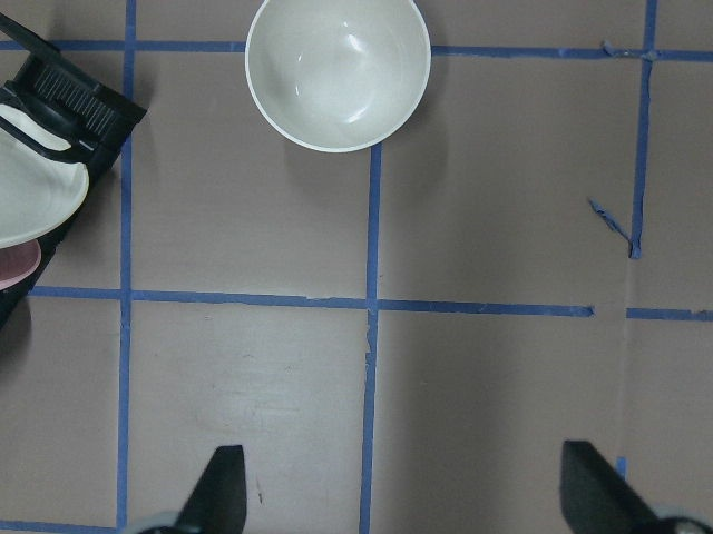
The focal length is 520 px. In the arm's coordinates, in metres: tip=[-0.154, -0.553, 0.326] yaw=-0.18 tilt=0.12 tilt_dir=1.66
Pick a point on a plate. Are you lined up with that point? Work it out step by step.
Plate: at (42, 189)
Spot straight below the gripper: (387, 330)
Offset right in the image ≈ -0.304 m
Offset up in the image ≈ 0.136 m
Image right, in the arm's axes = (cos(yaw), sin(yaw)) = (cos(-0.18), sin(-0.18)) = (0.984, -0.179)
Image up, in the arm's axes = (-sin(yaw), cos(yaw)) = (0.179, 0.984)
Move = offset right × image right + offset up × image up = -0.304 × (0.984, -0.179) + 0.136 × (0.179, 0.984) = (-0.275, 0.188) m
Goal = tip + move = (-0.154, -0.553) + (-0.275, 0.188) = (-0.429, -0.365) m
Distance to move = √((-0.275)² + 0.188²) = 0.333 m
Lined up (within 0.02 m)? 0.333 ≥ 0.02, so no
